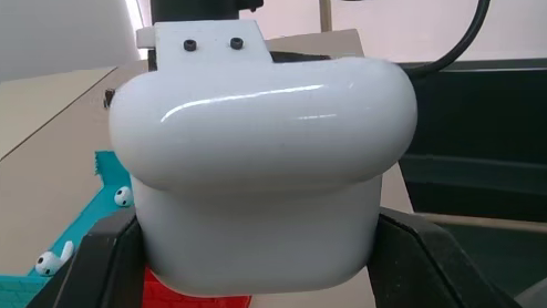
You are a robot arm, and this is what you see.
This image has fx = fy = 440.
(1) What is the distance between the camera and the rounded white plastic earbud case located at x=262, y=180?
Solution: 7.2 cm
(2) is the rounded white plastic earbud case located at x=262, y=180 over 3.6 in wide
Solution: nope
